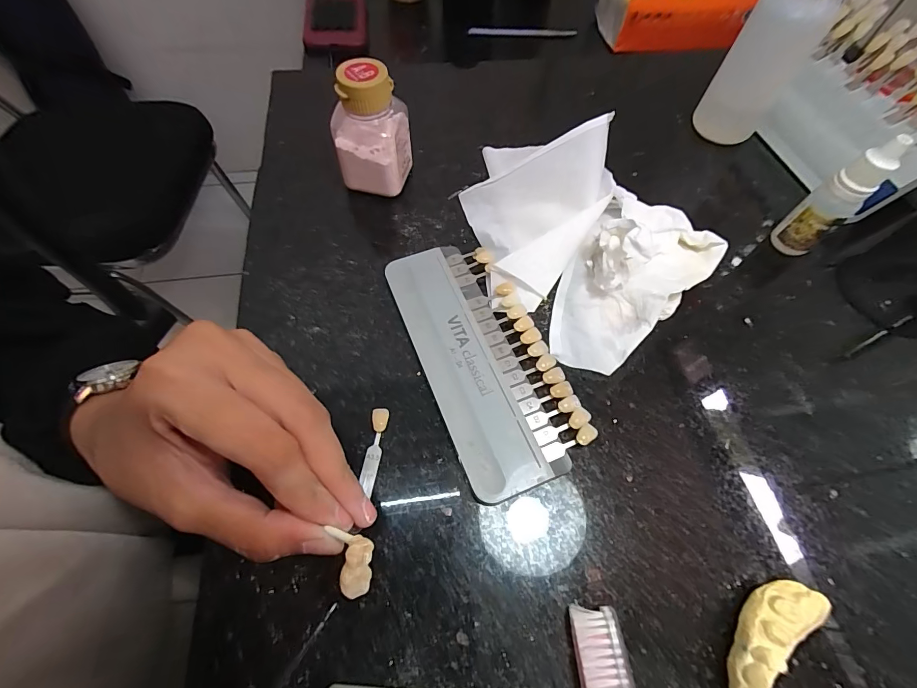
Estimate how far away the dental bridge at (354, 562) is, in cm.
13.4
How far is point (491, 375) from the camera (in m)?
0.212
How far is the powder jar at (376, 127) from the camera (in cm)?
25.5
